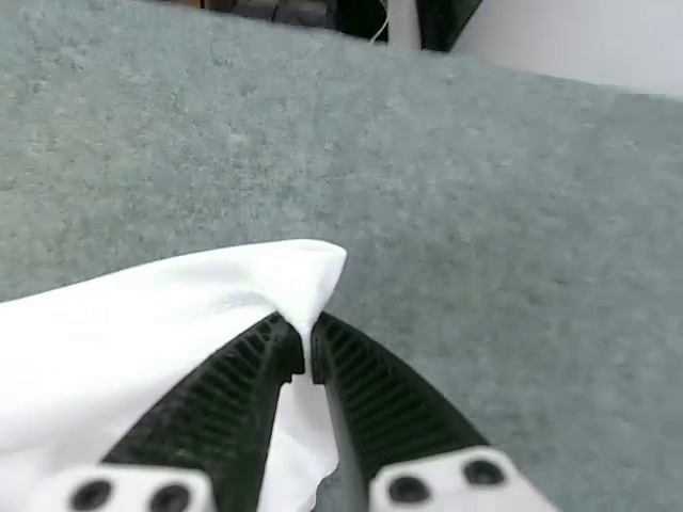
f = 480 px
the spot at pixel (507, 386) camera range = 34.5 cm.
depth to the spot at pixel (637, 480) = 34.3 cm.
the spot at pixel (519, 172) or the spot at pixel (353, 349) farther away = The spot at pixel (519, 172).
depth reading for the spot at pixel (30, 81) = 35.2 cm.
distance between the spot at pixel (519, 172) and the spot at pixel (507, 386) = 16.9 cm.
